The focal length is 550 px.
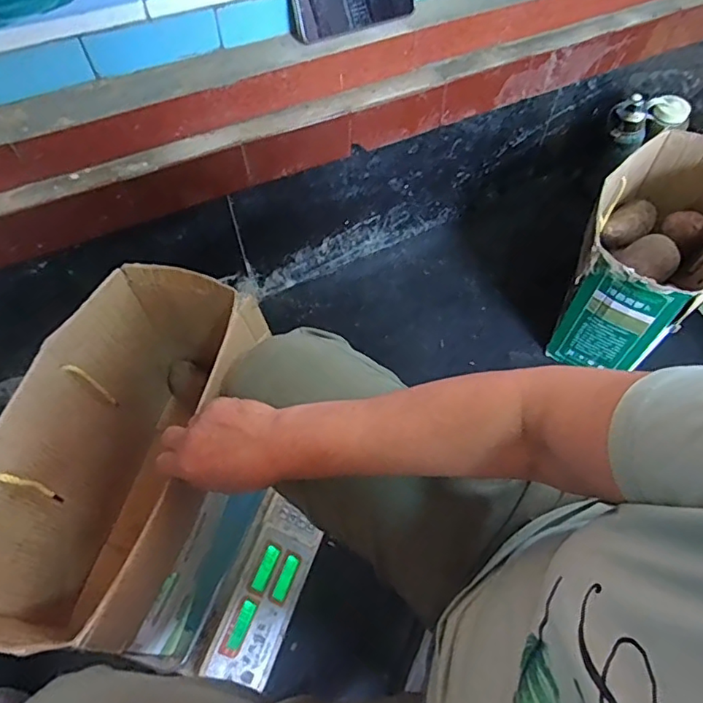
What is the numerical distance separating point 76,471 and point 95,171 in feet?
1.147

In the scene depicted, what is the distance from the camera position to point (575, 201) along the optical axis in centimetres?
116.4

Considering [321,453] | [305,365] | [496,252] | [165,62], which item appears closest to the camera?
[321,453]

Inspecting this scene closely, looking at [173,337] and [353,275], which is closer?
[173,337]

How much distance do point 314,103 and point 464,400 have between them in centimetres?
50.5

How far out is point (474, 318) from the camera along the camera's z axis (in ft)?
3.268

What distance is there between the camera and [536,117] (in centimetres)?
92.4

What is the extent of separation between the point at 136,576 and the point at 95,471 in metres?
0.260

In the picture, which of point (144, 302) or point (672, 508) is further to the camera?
point (144, 302)

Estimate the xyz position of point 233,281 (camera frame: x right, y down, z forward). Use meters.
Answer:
(-0.198, -0.120, 0.941)

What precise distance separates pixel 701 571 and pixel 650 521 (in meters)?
0.041

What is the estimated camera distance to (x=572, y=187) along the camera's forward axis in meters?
1.149

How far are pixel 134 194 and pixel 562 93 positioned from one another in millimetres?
718

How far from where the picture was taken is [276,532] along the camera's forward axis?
2.538ft

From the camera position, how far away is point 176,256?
822mm

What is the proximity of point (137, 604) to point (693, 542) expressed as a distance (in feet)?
1.438

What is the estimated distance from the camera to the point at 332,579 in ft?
2.542

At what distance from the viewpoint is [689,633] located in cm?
22.2

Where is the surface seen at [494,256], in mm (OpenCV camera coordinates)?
(290, -193, 1097)

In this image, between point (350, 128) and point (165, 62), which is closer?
point (165, 62)

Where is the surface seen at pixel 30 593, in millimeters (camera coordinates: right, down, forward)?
(-335, 251, 612)

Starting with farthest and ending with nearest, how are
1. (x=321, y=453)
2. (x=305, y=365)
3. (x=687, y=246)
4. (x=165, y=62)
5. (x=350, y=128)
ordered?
(x=687, y=246) → (x=350, y=128) → (x=165, y=62) → (x=305, y=365) → (x=321, y=453)

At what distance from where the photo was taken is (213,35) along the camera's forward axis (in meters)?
0.635
